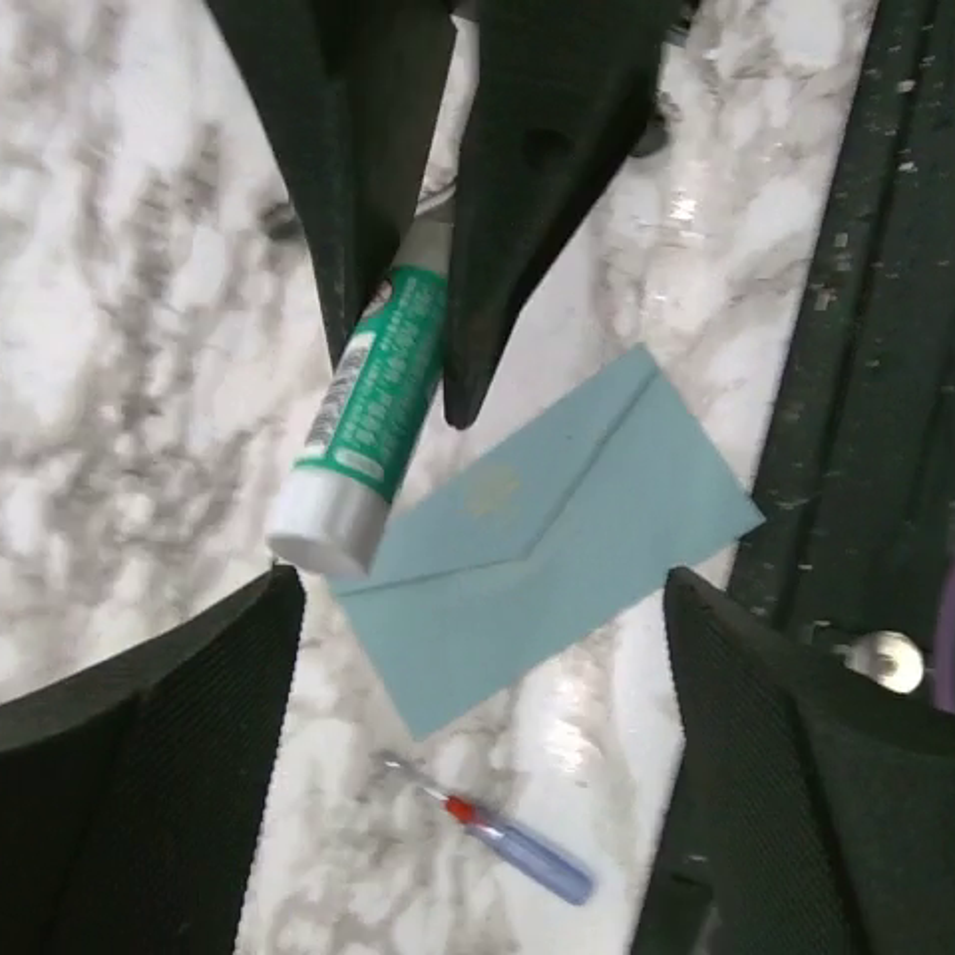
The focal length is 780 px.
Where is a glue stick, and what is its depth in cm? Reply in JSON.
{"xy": [327, 518], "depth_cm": 12.9}
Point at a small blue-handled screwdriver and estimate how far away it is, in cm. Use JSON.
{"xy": [526, 850], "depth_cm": 39.4}
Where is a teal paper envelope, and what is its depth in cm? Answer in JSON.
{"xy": [566, 526], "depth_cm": 40.9}
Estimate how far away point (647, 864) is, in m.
0.386
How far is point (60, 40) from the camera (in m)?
0.549
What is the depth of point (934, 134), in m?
0.371
